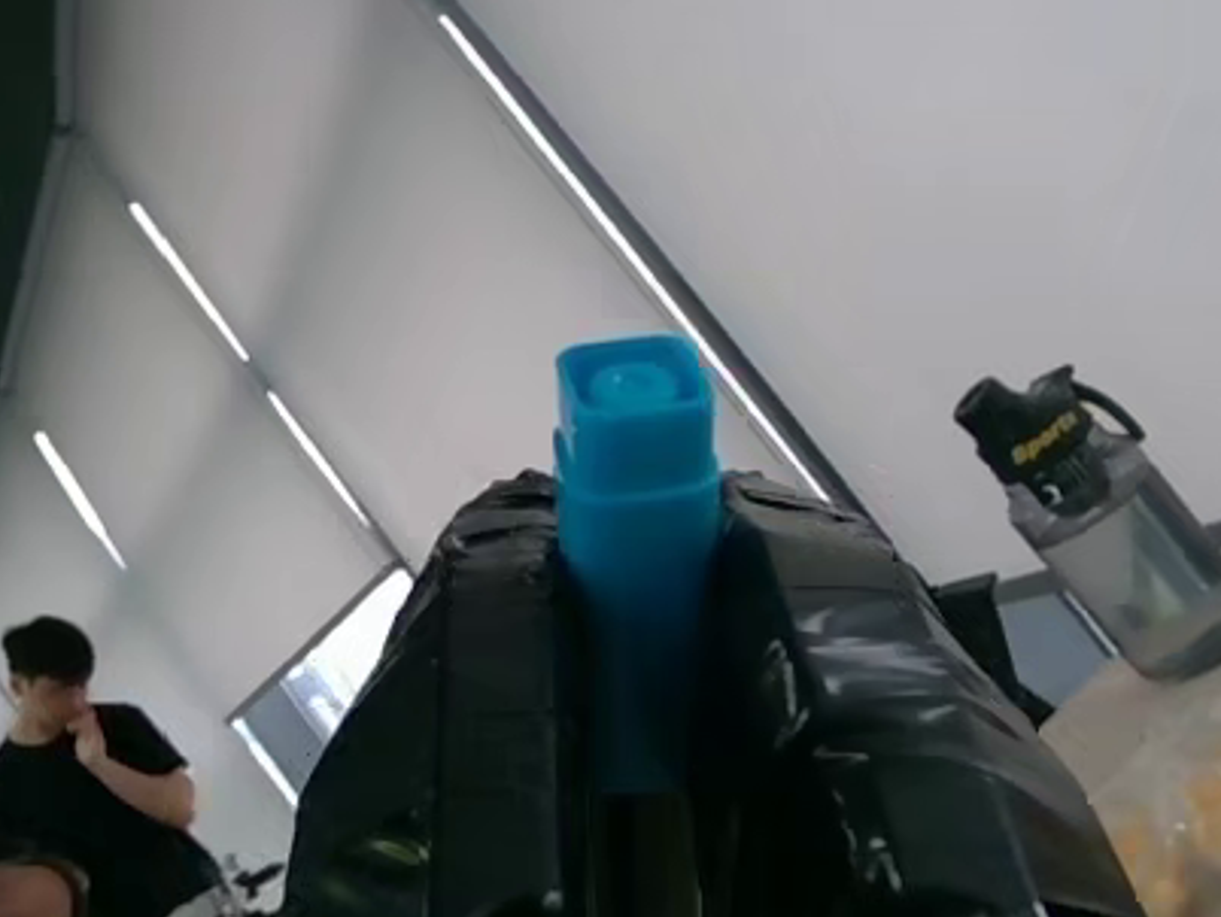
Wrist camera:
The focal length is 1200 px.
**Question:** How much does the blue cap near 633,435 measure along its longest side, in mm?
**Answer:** 32 millimetres

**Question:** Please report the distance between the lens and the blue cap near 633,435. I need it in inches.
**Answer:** 3.0 inches

